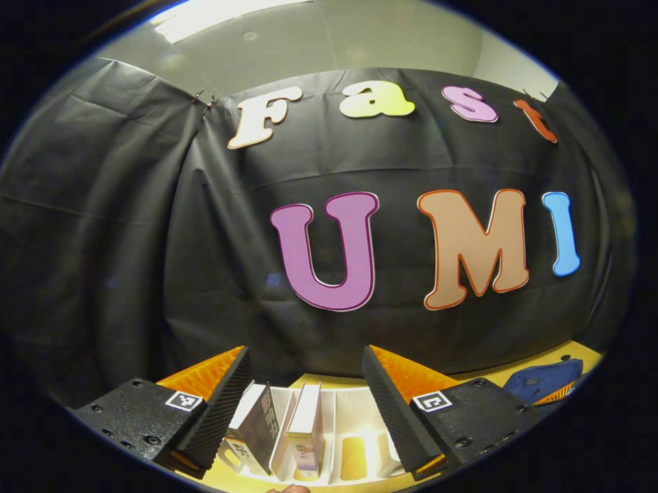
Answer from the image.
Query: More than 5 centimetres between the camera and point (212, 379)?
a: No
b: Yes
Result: b
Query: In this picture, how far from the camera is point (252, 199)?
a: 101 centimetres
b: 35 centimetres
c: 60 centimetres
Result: c
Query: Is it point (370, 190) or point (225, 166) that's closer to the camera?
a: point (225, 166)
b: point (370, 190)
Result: b
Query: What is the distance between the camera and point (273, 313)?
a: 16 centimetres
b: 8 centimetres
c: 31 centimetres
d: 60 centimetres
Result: d
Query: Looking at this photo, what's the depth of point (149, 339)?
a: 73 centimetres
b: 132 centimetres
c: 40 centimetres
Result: c
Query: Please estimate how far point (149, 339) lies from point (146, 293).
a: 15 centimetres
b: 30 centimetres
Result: a
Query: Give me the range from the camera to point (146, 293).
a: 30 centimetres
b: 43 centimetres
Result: b
